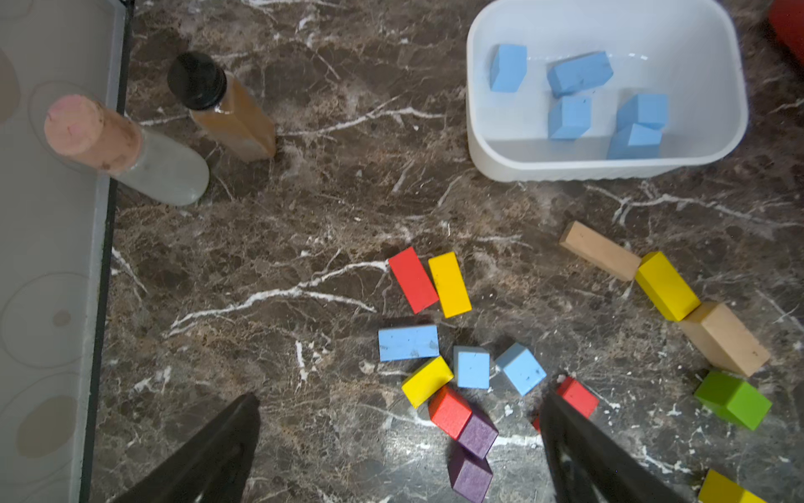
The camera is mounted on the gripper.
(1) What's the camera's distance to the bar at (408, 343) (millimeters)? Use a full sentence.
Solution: The bar at (408, 343) appears at a camera distance of 284 mm.
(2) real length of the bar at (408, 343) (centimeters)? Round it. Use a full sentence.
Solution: The estimated length of the bar at (408, 343) is 6 cm.
